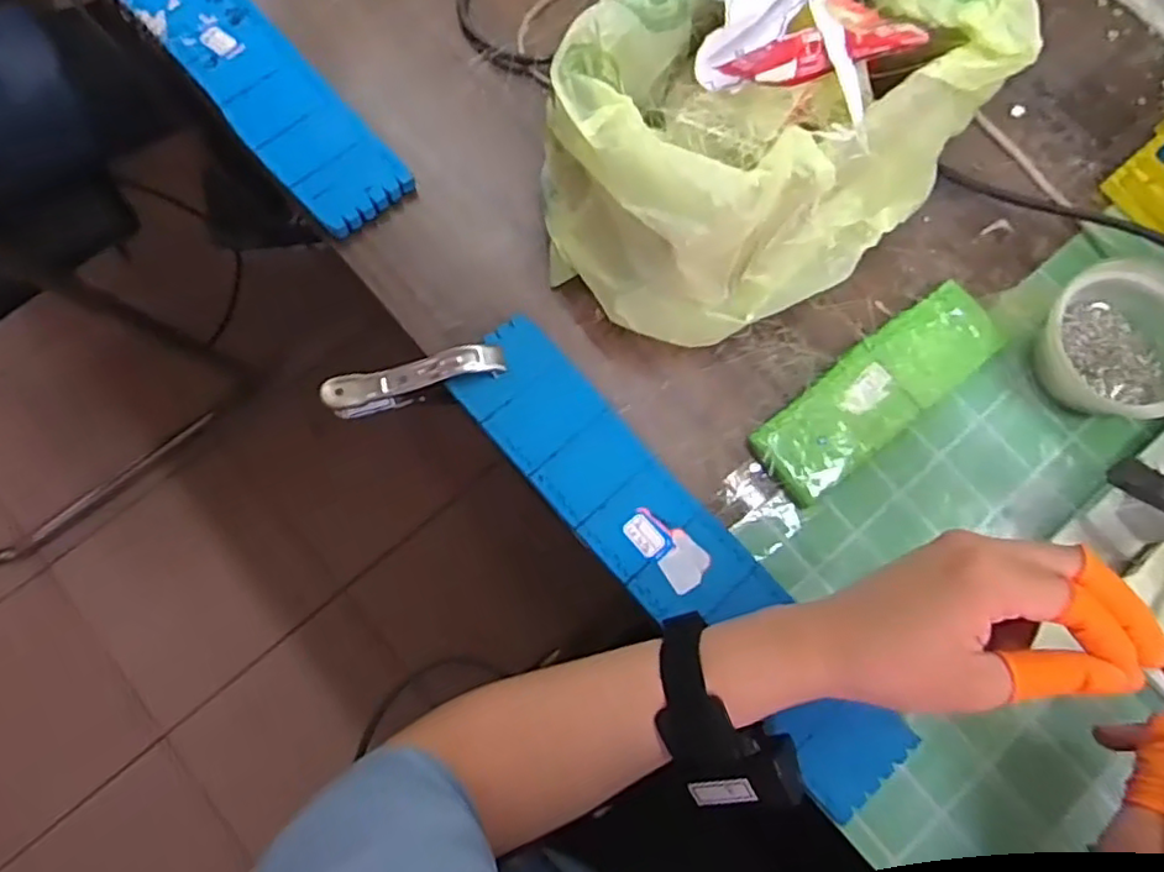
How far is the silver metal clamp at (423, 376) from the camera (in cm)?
48.9
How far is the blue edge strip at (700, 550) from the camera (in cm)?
45.6
